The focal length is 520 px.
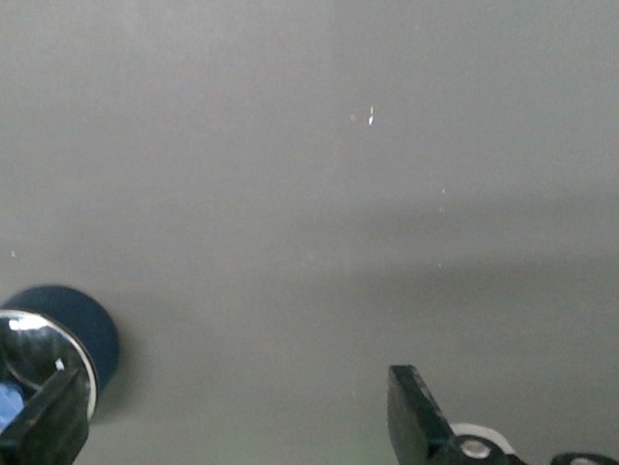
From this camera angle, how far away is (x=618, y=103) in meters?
0.555

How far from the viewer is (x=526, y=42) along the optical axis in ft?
1.756

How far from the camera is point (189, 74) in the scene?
541 millimetres

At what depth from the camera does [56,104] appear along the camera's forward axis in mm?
549

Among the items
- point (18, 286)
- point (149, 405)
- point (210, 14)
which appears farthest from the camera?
point (149, 405)

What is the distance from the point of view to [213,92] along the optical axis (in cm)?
54.7

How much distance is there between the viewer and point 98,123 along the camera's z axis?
55.5 centimetres

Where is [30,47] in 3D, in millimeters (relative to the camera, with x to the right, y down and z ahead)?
(-304, -201, 530)

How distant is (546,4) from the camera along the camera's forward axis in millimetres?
525

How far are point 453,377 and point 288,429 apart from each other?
21.7 centimetres

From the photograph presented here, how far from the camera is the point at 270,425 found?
0.672 meters

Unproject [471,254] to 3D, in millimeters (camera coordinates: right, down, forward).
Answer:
(182, 24, 604)

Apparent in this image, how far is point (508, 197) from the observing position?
584 millimetres

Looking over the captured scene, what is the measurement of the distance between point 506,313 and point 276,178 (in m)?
0.311

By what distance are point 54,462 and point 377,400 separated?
57.2 cm

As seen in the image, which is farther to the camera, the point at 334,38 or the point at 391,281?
the point at 391,281

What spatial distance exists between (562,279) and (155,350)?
19.22 inches

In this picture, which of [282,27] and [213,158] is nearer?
[282,27]

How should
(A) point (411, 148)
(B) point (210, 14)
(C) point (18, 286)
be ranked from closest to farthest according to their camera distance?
(B) point (210, 14) → (A) point (411, 148) → (C) point (18, 286)

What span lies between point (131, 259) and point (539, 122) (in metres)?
0.480

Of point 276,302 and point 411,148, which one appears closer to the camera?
point 411,148

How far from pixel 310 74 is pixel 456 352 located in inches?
14.52

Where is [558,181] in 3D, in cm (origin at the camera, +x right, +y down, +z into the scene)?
(26.9, -5.7, 57.9)
